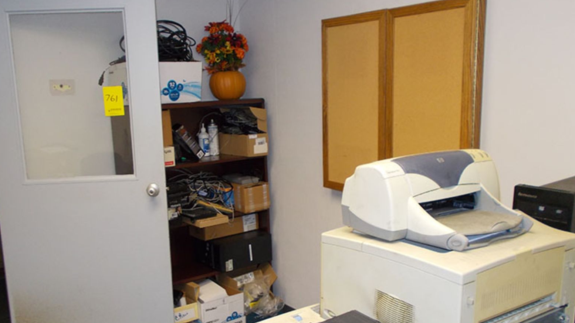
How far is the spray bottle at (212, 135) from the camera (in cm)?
322.9
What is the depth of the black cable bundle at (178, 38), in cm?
307.2
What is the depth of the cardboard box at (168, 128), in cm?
289.8
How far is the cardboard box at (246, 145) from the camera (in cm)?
321.1
